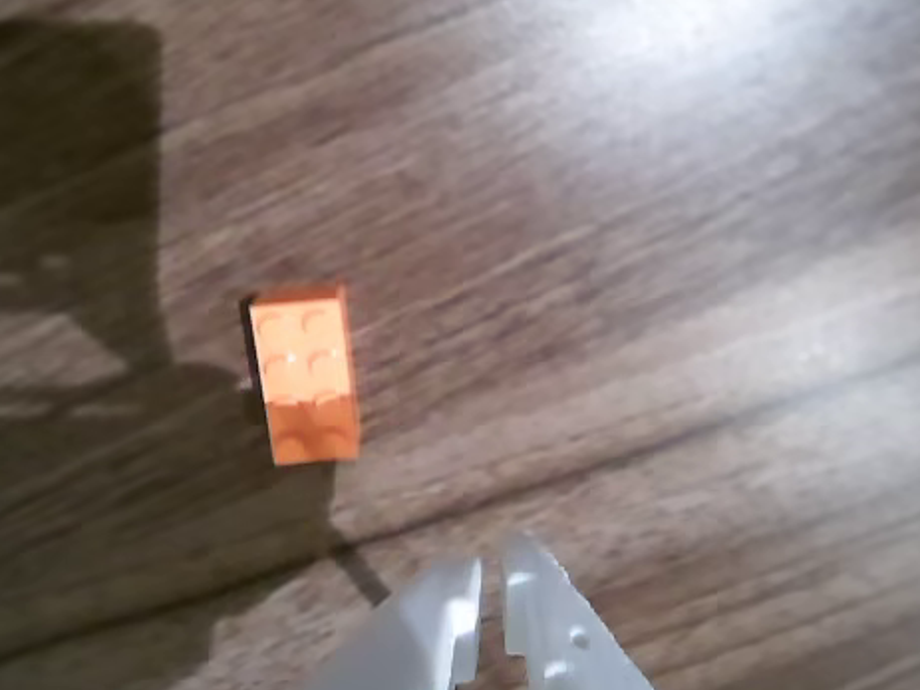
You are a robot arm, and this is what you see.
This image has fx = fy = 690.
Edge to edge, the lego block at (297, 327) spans 1.8 cm.
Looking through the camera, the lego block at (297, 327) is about 13.1 cm away.
